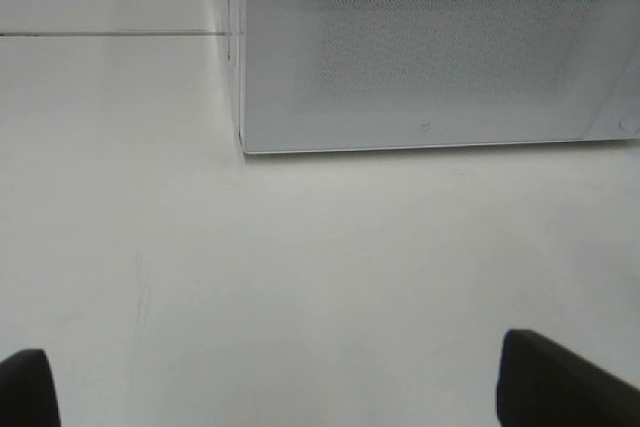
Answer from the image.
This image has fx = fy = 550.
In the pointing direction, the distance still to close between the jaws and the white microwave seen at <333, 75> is 38.0 centimeters.
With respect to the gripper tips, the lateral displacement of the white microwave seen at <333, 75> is 5.0 centimeters right.
